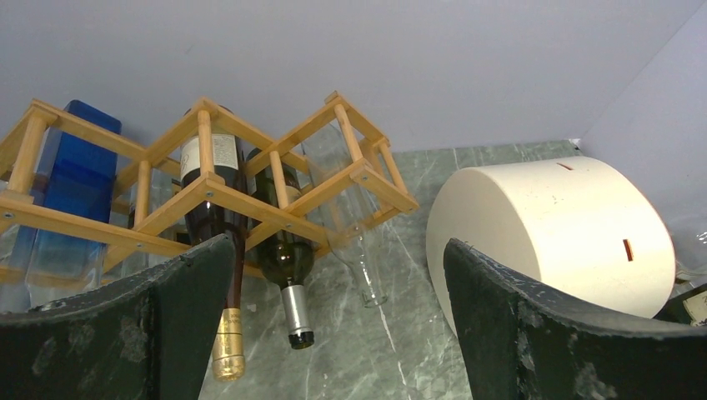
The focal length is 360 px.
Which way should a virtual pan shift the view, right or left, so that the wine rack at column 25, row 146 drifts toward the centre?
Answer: Left.
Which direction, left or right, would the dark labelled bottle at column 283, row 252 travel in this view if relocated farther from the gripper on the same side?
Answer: Left.
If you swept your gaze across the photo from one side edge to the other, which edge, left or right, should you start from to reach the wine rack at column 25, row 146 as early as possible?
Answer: Left.
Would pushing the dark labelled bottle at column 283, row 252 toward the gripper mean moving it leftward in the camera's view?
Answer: No.
